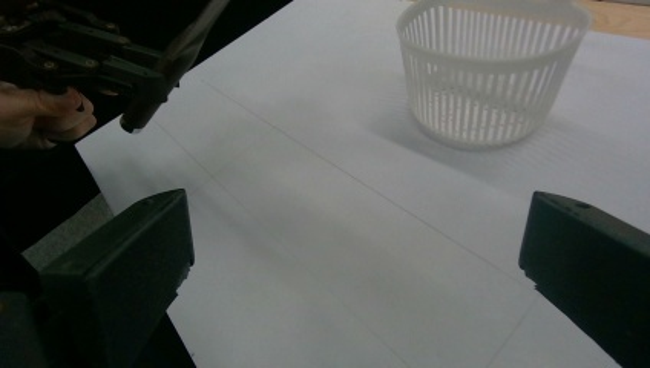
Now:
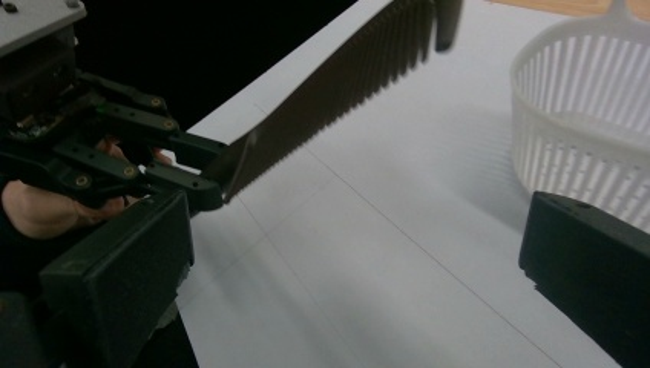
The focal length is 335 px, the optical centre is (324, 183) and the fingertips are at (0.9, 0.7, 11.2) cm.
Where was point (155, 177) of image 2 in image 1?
[112, 68]
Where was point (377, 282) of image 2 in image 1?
[309, 198]
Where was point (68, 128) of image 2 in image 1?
[34, 33]
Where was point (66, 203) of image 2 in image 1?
[27, 98]
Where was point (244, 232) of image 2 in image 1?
[192, 176]
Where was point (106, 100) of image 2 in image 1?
[67, 20]
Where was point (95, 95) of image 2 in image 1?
[58, 14]
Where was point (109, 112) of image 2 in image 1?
[70, 28]
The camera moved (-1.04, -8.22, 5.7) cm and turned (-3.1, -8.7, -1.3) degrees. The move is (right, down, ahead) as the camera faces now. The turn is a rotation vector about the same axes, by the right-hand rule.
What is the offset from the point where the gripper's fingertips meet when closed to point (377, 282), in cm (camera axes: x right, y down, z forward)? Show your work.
In image 1: (309, 198)
Lens distortion: small
Corrected for the turn = (309, 198) rotated by (3.1, 8.7, 1.3) degrees = (360, 180)
Shift in y = 180 − 282 = -102 px
Pixels from centre = 180 − 183 = -3 px
Depth = (focal length × move down − pixels from centre × move ahead) ÷ shift = (335 × (-8.22) − (-3) × 5.7) ÷ (-102) = (-2753.7 − (-17.1)) ÷ (-102) = -2736.6 ÷ (-102) = 26.8 cm
Right of the camera = (x − centre x) × depth ÷ focal length = (377 − 324) × 26.8 ÷ 335 = 4.2 cm
Down from the camera = (y − centre y) × depth ÷ focal length = (282 − 183) × 26.8 ÷ 335 = 7.9 cm
From the fingertips = (right, down, depth) − fingertips = (4.2, 7.9, 26.8) − (0.9, 0.7, 11.2) = (3.3, 7.2, 15.6) cm
Is that point where the fingertips would close? no
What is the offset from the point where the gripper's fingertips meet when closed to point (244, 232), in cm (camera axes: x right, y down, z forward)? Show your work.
In image 1: (192, 176)
Lens distortion: small
Corrected for the turn = (192, 176) rotated by (3.1, 8.7, 1.3) degrees = (248, 156)
Shift in y = 156 − 232 = -76 px
Pixels from centre = 156 − 183 = -27 px
Depth = (focal length × move down − pixels from centre × move ahead) ÷ shift = (335 × (-8.22) − (-27) × 5.7) ÷ (-76) = (-2753.7 − (-153.9)) ÷ (-76) = -2599.8 ÷ (-76) = 34.2 cm
Right of the camera = (x − centre x) × depth ÷ focal length = (244 − 324) × 34.2 ÷ 335 = -8.2 cm
Down from the camera = (y − centre y) × depth ÷ focal length = (232 − 183) × 34.2 ÷ 335 = 5.0 cm
From the fingertips = (right, down, depth) − fingertips = (-8.2, 5.0, 34.2) − (0.9, 0.7, 11.2) = (-9.1, 4.3, 23.0) cm
Is that point where the fingertips would close? no
